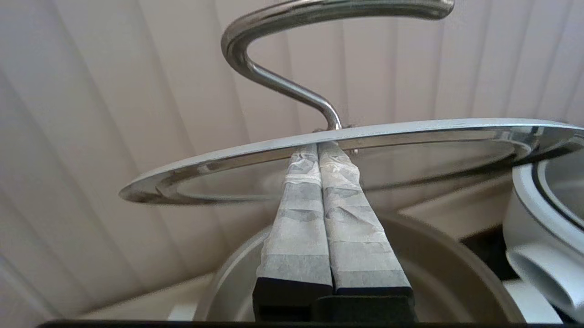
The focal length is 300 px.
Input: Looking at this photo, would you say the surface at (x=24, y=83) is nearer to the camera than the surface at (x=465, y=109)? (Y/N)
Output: Y
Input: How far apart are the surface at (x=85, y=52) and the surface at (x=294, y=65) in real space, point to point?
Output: approx. 22.2 cm
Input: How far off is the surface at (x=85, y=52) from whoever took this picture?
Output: approx. 30.0 cm
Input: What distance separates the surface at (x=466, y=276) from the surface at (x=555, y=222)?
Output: approx. 11.2 cm
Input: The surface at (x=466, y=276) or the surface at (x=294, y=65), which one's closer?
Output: the surface at (x=466, y=276)
